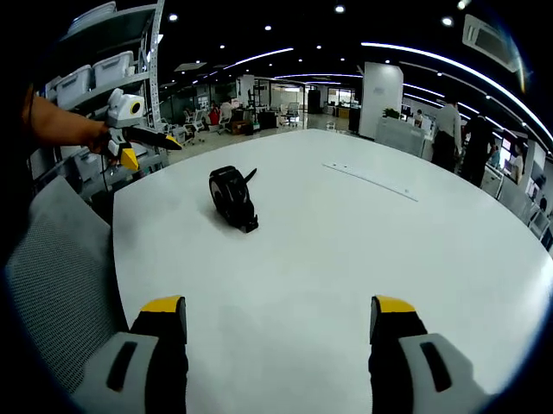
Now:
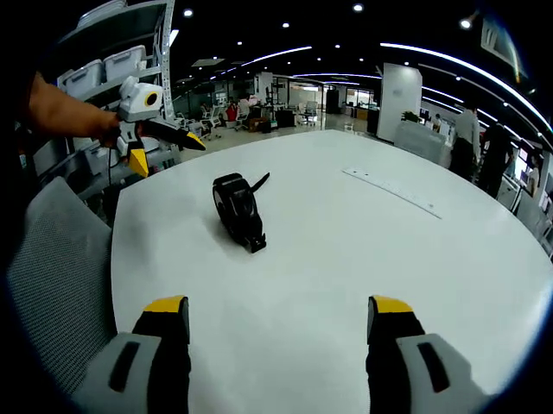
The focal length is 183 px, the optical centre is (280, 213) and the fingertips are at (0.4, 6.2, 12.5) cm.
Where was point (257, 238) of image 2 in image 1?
[250, 220]
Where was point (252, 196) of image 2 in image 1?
[245, 185]
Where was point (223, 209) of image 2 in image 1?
[220, 197]
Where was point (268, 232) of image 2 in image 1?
[259, 216]
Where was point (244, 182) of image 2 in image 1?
[238, 172]
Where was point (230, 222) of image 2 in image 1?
[226, 208]
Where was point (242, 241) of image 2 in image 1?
[237, 224]
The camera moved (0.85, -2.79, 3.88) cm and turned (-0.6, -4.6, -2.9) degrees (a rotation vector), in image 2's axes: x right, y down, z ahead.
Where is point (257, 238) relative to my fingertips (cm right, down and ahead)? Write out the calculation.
In image 1: (250, 220)
Lens distortion: small
Corrected for the turn = (250, 220) rotated by (0.6, 4.6, 2.9) degrees = (265, 217)
Shift in y = 217 - 238 = -21 px
Pixels from centre = 217 - 213 = 4 px
Depth = (focal length × move down - pixels from centre × move ahead) / shift = (183 × (-2.79) - 4 × 3.88) / (-21) = (-510.57 - 15.52) / (-21) = -526.09 / (-21) = 25.1 cm
Right of the camera = (x - centre x) × depth / focal length = (257 - 280) × 25.1 / 183 = -3.2 cm
Down from the camera = (y - centre y) × depth / focal length = (238 - 213) × 25.1 / 183 = 3.4 cm
From the fingertips = (right, down, depth) - fingertips = (-3.2, 3.4, 25.1) - (0.4, 6.2, 12.5) = (-3.6, -2.8, 12.6) cm
Between the fingers? no
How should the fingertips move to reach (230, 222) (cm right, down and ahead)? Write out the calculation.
In image 1: (226, 208)
Lens distortion: small
Corrected for the turn = (226, 208) rotated by (0.6, 4.6, 2.9) degrees = (242, 204)
Shift in y = 204 - 222 = -18 px
Pixels from centre = 204 - 213 = -9 px
Depth = (focal length × move down - pixels from centre × move ahead) / shift = (183 × (-2.79) - (-9) × 3.88) / (-18) = (-510.57 - (-34.92)) / (-18) = -475.65 / (-18) = 26.4 cm
Right of the camera ≈ -7.5 cm
Down from the camera ≈ 1.5 cm
From the fingertips = (right, down, depth) - fingertips = (-7.5, 1.5, 26.4) - (0.4, 6.2, 12.5) = (-7.9, -4.7, 13.9) cm
Between the fingers? no
